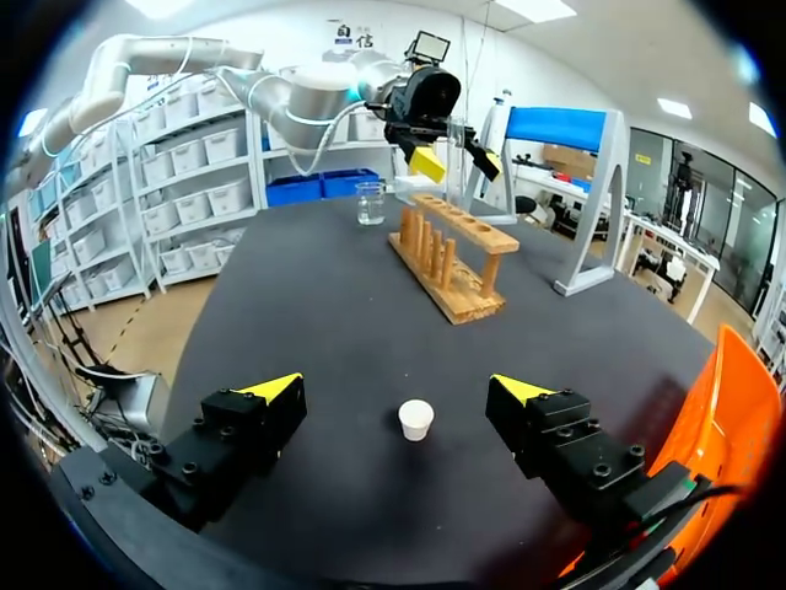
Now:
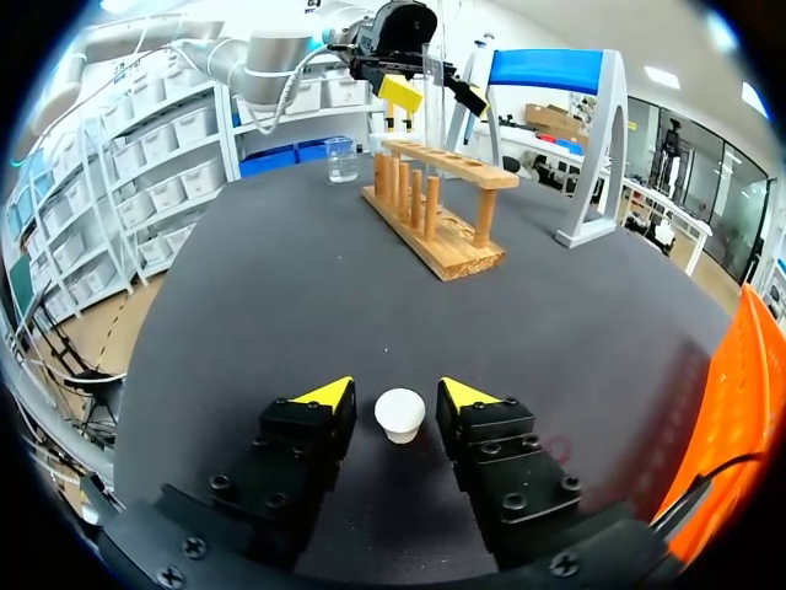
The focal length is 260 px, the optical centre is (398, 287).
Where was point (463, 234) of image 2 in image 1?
[473, 284]
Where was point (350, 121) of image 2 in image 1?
[375, 154]
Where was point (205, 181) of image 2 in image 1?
[232, 200]
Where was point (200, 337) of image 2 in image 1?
[248, 354]
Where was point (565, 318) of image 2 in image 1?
[551, 358]
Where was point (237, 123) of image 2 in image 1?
[266, 147]
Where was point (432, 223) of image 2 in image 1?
[448, 275]
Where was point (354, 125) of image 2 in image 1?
[378, 159]
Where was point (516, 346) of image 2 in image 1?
hidden
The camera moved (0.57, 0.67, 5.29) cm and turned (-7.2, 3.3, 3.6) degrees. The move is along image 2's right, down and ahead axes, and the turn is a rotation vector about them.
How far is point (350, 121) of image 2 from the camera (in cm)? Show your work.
Same point in image 1: (375, 154)
Lens distortion: too large to triangulate
Depth ≈ 200.8 cm
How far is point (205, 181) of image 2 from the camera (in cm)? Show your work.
Same point in image 1: (232, 200)
Lens distortion: too large to triangulate
Depth ≈ 135.7 cm
